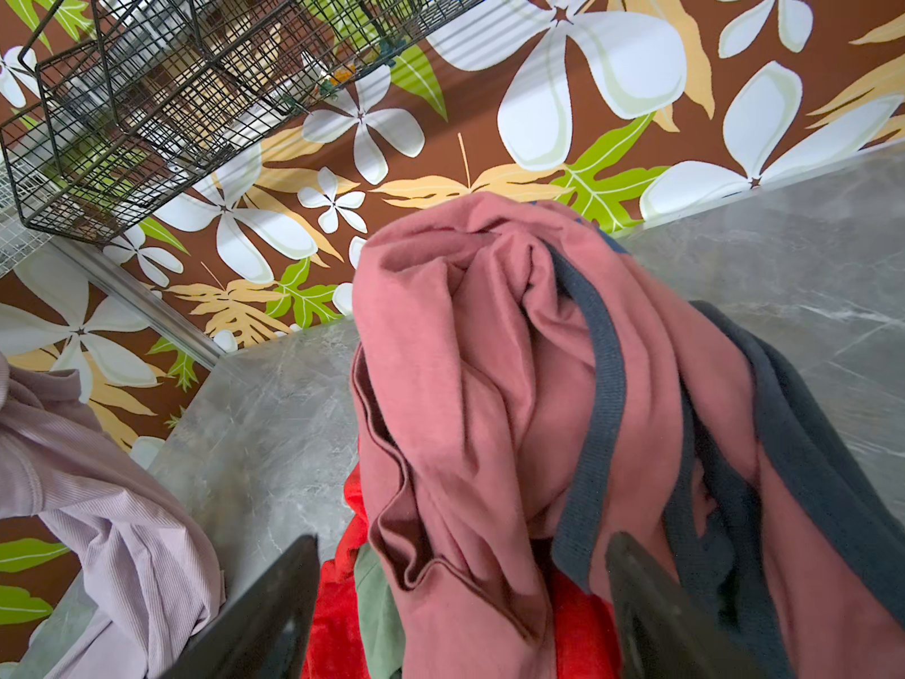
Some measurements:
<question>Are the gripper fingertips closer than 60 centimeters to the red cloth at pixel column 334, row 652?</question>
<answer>yes</answer>
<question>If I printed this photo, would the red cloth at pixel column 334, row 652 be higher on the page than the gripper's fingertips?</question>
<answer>no</answer>
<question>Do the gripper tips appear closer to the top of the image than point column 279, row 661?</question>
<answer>yes</answer>
